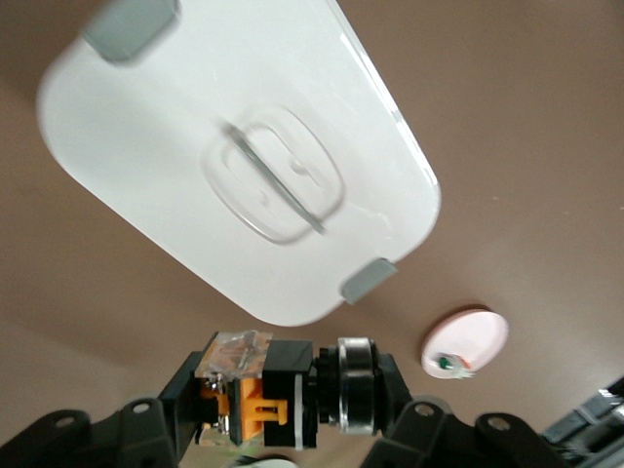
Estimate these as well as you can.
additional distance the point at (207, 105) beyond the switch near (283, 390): 6.2 inches
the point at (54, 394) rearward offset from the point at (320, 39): 11.9 inches
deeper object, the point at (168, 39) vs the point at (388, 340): the point at (388, 340)
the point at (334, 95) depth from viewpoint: 11.9 inches
